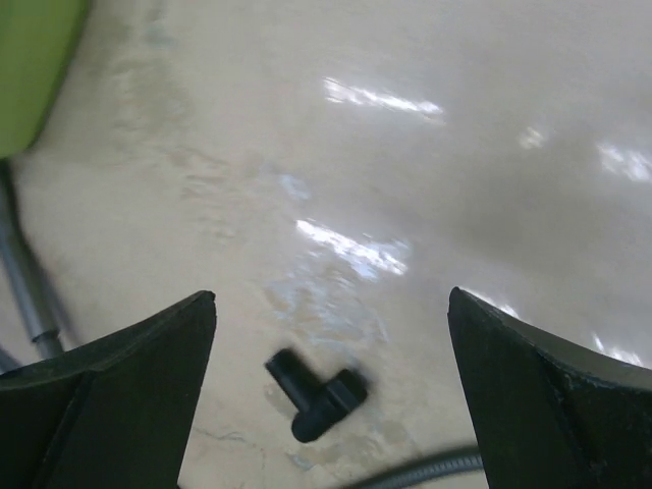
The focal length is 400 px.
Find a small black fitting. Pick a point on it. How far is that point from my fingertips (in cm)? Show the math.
Where the fingertips would meet: pixel (330, 299), depth ≈ 14.9 cm
Small black fitting: pixel (324, 404), depth ≈ 26.0 cm
Forward = object depth - fingertip depth = 26.0 - 14.9 = 11.1 cm
Right of the fingertips ≈ -0.5 cm
Down from the fingertips ≈ 8.2 cm
Total distance = sqrt(forward^2 + right^2 + down^2) = sqrt(11.1^2 + (-0.5)^2 + 8.2^2) = 13.8 cm
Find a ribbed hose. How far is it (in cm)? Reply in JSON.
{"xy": [460, 460], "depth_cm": 23.4}
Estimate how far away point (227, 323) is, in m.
0.317
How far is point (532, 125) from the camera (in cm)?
19.1
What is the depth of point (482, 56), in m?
0.196
